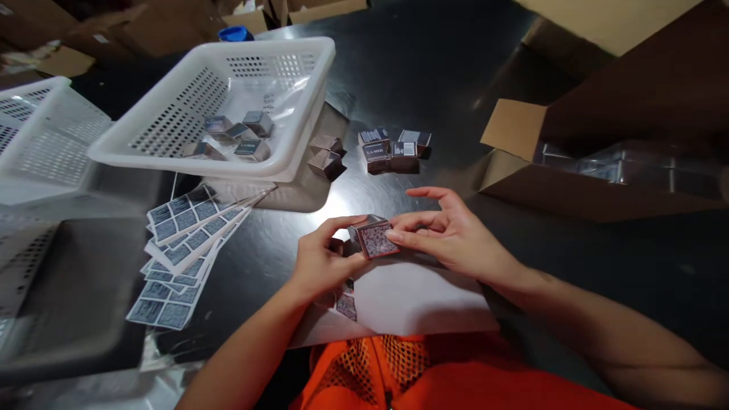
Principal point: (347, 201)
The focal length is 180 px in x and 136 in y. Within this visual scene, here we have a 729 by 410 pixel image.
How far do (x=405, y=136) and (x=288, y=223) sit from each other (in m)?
0.30

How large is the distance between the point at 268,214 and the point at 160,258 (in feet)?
0.71

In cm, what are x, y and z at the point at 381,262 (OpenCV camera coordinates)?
(4.4, 10.5, 23.3)

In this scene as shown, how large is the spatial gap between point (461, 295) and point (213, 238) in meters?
0.40

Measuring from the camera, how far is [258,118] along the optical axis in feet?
1.21

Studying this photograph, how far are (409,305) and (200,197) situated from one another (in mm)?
437

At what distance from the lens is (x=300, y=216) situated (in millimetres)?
331

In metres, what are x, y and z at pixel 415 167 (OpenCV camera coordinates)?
(0.129, -0.086, 0.340)

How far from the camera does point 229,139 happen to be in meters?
0.41

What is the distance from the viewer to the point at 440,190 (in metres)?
0.19

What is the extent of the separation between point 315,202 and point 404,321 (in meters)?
0.25

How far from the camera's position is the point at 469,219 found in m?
0.17

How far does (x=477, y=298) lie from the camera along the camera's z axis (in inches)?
8.53

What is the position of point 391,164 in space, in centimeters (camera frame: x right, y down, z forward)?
(8.0, -8.9, 32.6)

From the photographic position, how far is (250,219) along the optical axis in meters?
0.34

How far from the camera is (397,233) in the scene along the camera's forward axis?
186 mm

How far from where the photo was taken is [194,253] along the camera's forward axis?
0.31 meters
